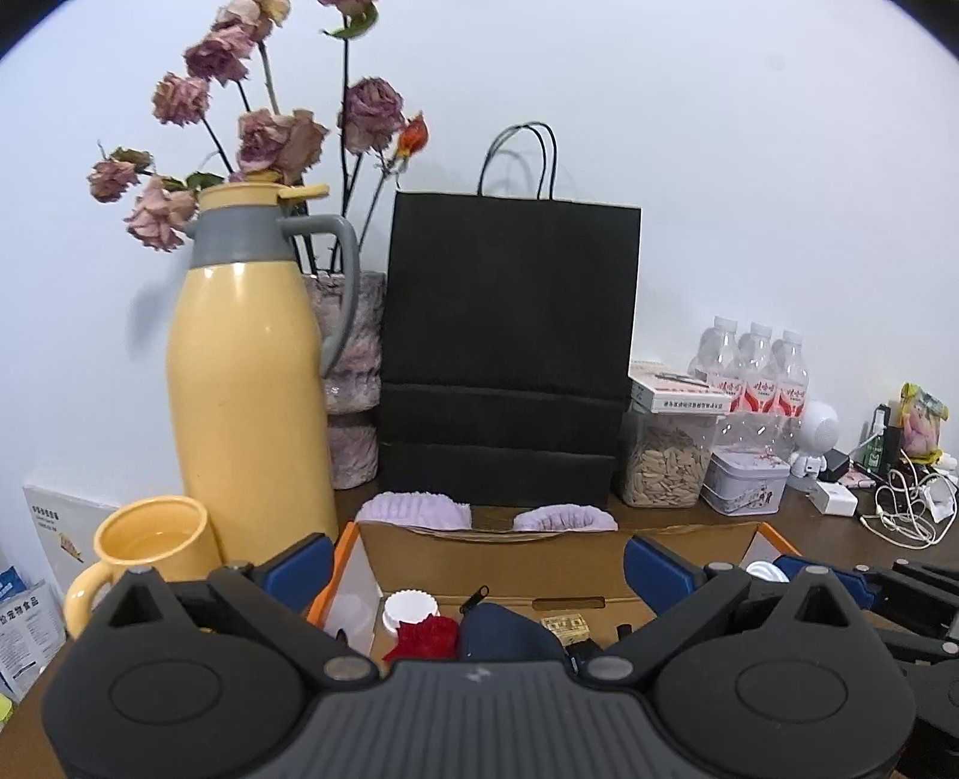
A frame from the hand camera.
[request] Pushing the yellow thermos in a straight line until it touches the dark blue pouch: which way does the yellow thermos travel in the camera's view, left or right?
[reply] right
[request] In standard pixel coordinates, does the dark blue pouch have a smaller x-coordinate than the yellow thermos?
[reply] no
